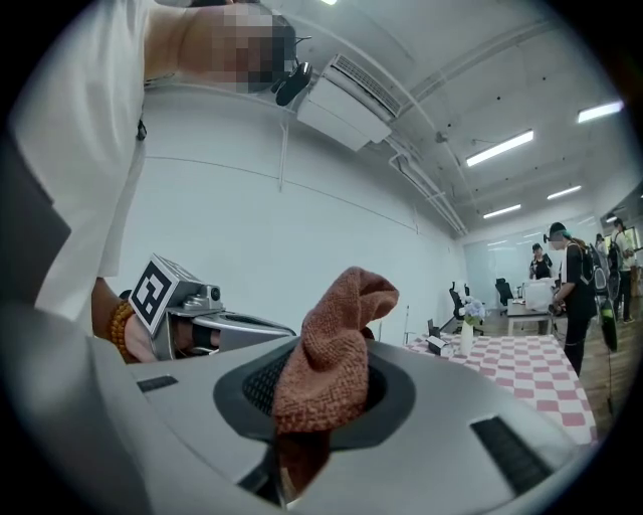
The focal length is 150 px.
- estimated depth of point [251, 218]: 1.07 meters
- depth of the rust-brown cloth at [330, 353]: 0.07 meters
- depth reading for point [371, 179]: 1.85 meters
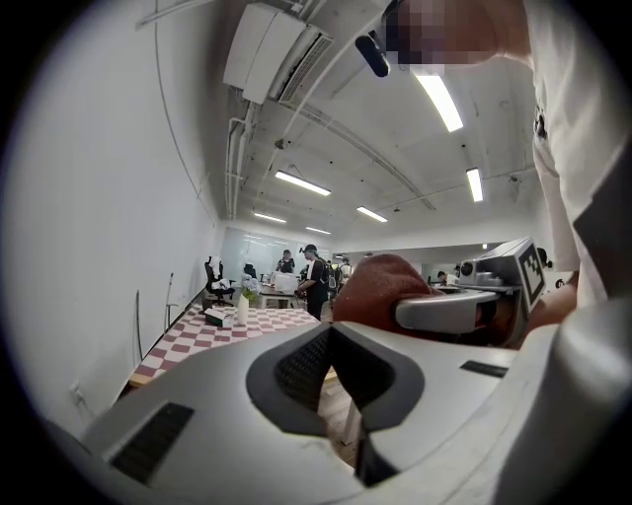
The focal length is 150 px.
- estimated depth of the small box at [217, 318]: 0.67 meters
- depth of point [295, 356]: 0.07 meters
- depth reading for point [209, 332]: 0.58 meters
